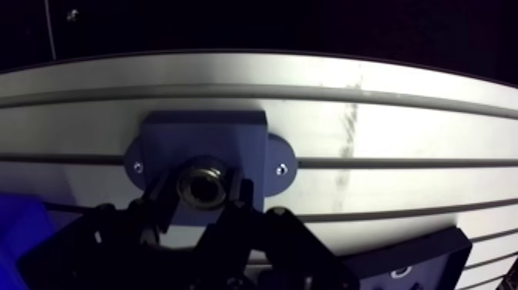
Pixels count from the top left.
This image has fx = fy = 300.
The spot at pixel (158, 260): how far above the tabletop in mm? About 112 mm.
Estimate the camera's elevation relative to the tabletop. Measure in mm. About 179 mm.
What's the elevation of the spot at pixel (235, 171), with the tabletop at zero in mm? About 25 mm.
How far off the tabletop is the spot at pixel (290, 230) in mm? About 90 mm.
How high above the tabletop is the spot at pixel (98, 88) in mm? About 0 mm.
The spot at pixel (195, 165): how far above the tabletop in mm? About 30 mm.
